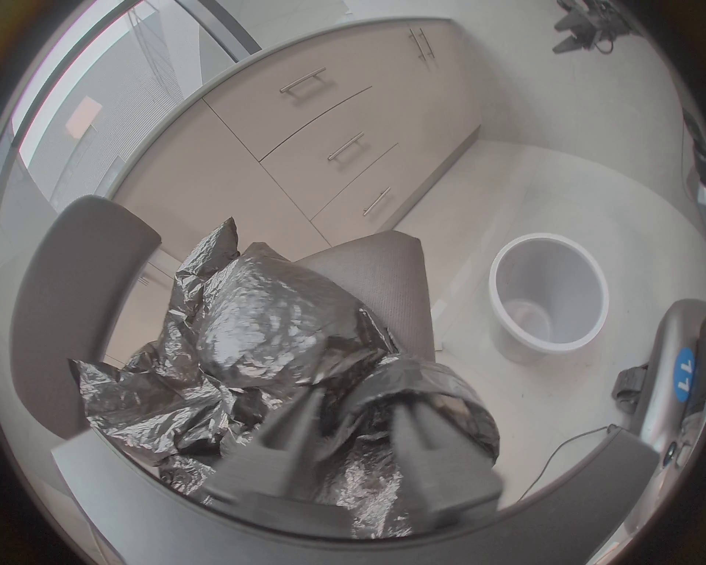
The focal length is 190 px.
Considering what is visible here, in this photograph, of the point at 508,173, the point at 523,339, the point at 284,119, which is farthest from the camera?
the point at 508,173

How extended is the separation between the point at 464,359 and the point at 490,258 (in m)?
0.353

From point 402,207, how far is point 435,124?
16.60 inches

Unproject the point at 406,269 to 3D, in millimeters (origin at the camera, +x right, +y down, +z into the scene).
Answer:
(46, -11, 158)

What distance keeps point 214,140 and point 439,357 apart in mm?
804

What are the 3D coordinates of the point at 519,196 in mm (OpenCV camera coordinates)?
(708, -366, 603)

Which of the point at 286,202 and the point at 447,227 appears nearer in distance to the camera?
the point at 286,202

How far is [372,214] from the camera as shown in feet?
2.279

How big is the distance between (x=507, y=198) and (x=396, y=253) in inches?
33.17

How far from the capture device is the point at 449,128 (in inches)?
27.79

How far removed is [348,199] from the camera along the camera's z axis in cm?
60.7

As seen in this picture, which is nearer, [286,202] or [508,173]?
[286,202]

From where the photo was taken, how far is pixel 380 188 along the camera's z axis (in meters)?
0.661

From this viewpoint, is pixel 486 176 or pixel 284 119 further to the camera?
pixel 486 176

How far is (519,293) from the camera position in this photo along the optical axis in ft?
1.361

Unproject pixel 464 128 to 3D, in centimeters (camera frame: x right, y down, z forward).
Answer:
(60.8, -83.9, 76.3)

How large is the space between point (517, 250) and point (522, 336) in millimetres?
192

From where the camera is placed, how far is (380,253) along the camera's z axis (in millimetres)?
178

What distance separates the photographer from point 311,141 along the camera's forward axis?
1.473ft

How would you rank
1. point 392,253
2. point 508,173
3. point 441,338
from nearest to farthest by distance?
point 392,253, point 441,338, point 508,173

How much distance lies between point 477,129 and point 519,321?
123.6 centimetres

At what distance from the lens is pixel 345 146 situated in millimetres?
503

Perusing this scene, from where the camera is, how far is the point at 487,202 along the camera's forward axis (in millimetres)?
675
